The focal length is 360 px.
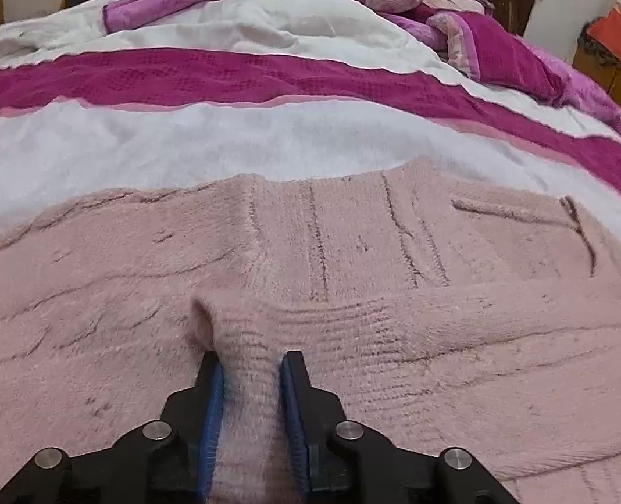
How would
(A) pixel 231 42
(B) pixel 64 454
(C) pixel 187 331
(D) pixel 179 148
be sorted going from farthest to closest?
1. (A) pixel 231 42
2. (D) pixel 179 148
3. (C) pixel 187 331
4. (B) pixel 64 454

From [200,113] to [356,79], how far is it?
182 mm

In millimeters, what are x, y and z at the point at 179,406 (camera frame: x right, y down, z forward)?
(-32, 39, 80)

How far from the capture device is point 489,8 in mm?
1346

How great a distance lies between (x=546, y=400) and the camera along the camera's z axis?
0.128 meters

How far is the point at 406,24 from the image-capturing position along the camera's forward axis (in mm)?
552

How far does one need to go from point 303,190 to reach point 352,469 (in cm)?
14.2

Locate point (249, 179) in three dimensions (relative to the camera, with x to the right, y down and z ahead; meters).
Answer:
(-0.030, -0.037, 0.176)

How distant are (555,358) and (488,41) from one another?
0.578 m

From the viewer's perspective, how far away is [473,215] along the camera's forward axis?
0.217 metres

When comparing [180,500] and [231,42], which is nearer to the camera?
[180,500]

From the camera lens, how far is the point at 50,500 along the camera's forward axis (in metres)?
0.040

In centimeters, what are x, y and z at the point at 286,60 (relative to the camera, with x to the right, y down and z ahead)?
(-2.0, -22.0, 36.9)

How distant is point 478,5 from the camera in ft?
4.315

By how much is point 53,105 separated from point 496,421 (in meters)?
0.351

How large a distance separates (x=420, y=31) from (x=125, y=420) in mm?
702

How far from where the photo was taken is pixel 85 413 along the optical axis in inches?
3.36

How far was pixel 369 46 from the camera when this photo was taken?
17.83 inches

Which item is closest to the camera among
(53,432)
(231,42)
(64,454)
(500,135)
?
(64,454)

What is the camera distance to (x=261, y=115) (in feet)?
0.768

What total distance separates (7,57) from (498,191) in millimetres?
630

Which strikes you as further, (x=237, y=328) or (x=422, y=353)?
(x=422, y=353)

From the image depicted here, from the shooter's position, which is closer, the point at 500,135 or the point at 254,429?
the point at 254,429
